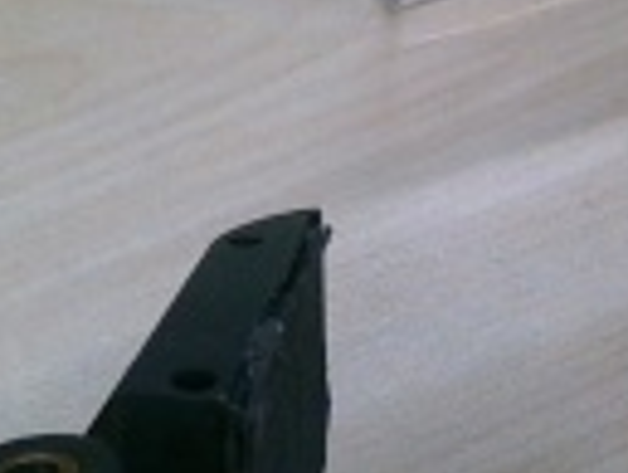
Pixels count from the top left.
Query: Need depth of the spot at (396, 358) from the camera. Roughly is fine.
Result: Depth: 14 centimeters.
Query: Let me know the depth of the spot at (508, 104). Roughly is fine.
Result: 17 centimeters or so.
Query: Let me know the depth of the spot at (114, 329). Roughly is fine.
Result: Around 15 centimeters.
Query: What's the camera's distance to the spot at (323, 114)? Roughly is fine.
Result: Close to 17 centimeters.
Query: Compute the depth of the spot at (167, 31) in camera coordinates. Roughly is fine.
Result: Approximately 17 centimeters.
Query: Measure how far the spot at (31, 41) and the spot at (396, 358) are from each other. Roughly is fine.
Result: Best guess: 8 centimeters.
